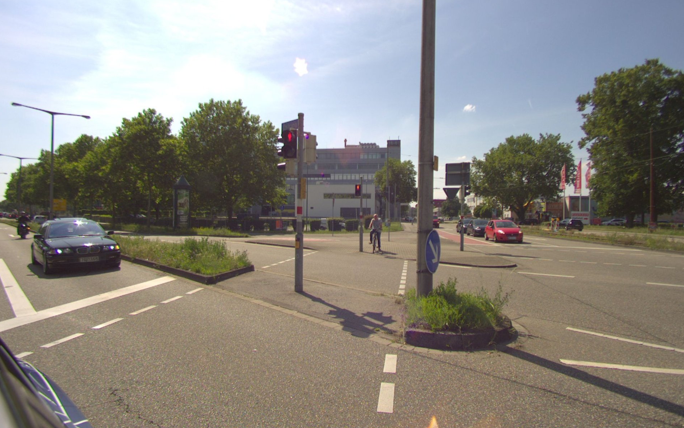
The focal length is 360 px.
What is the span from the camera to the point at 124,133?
3750 centimetres

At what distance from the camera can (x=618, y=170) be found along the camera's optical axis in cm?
5207

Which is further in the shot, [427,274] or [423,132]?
[427,274]

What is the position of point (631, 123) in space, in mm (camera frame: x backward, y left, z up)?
(-47999, -38244, 11639)

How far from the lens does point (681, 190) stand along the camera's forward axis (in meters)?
48.1

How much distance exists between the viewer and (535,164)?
3165 inches

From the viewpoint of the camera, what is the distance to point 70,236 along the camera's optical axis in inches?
399

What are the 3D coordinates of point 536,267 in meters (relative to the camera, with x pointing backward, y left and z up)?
(-12.24, -6.56, -1.74)

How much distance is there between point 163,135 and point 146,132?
252 cm

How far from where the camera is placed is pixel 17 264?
11.3m

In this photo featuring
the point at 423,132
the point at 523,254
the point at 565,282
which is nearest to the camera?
the point at 423,132

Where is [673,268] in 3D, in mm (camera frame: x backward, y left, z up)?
(-11319, -10279, -1644)

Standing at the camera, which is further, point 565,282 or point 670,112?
point 670,112

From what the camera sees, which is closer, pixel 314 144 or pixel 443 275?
pixel 314 144

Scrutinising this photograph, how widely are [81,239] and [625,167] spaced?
201 ft

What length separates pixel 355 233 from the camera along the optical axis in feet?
118

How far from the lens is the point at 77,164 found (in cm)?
5661

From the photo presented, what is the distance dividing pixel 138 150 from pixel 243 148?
10.5 metres

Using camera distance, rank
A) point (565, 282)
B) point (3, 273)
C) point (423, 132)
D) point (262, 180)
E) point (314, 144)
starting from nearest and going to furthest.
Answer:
point (423, 132) < point (314, 144) < point (565, 282) < point (3, 273) < point (262, 180)

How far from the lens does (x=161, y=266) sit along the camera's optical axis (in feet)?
30.8

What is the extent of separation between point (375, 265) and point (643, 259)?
10398 mm

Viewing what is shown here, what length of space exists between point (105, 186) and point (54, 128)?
20709 mm

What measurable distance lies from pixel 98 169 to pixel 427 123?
5387cm
